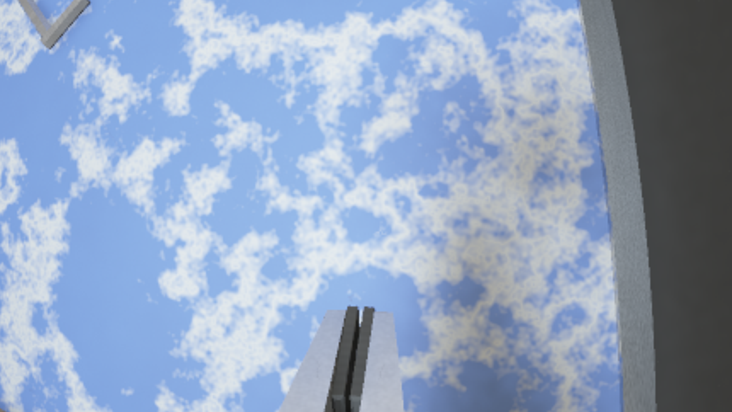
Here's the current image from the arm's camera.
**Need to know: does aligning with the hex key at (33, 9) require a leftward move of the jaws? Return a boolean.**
true

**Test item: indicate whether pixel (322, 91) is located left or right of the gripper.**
left

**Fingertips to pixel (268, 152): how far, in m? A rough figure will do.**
0.12 meters

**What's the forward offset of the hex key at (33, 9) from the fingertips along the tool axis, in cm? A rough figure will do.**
15 centimeters

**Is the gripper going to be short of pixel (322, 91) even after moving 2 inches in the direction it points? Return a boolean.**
true

